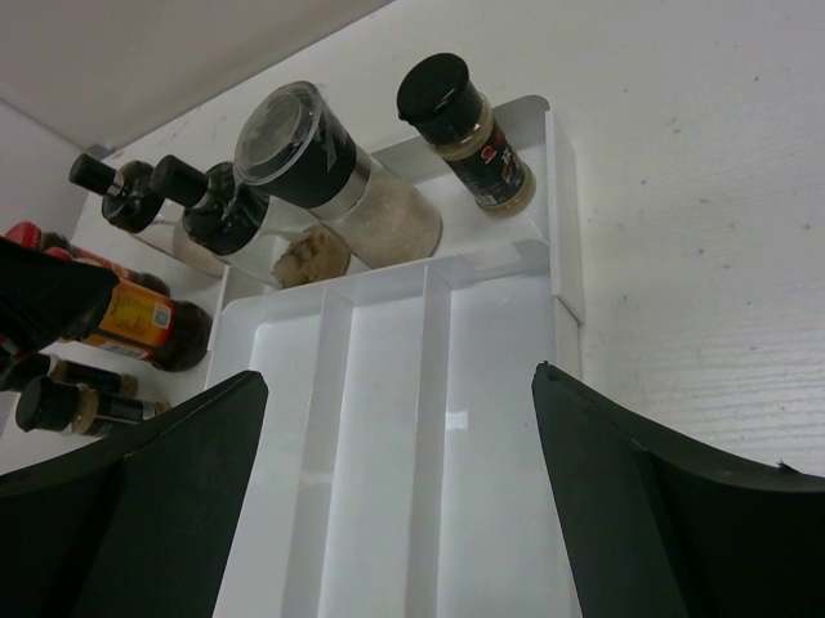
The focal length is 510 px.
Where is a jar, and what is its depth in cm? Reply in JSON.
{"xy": [133, 206], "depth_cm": 39.3}
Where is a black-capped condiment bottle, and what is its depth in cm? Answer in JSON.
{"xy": [440, 102], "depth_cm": 24.6}
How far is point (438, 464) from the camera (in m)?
0.285
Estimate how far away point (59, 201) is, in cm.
77.1
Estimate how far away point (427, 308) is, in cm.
29.9
